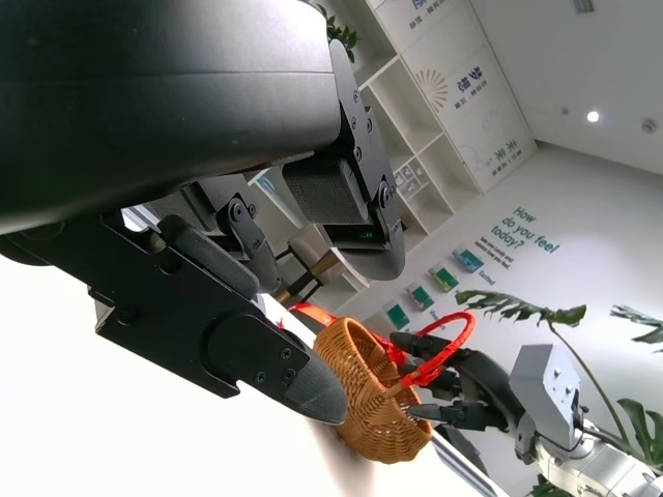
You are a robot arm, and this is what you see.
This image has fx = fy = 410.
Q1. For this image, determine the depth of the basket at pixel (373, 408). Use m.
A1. 0.471 meters, roughly.

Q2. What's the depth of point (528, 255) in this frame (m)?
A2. I'd say 3.313 meters.

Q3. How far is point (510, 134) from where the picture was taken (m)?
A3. Depth: 3.936 meters.

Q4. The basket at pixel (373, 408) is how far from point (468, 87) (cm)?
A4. Just about 375.2 centimeters.

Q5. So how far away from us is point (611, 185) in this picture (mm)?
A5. Looks like 3220 millimeters.

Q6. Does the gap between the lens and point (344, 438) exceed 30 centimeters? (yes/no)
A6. yes

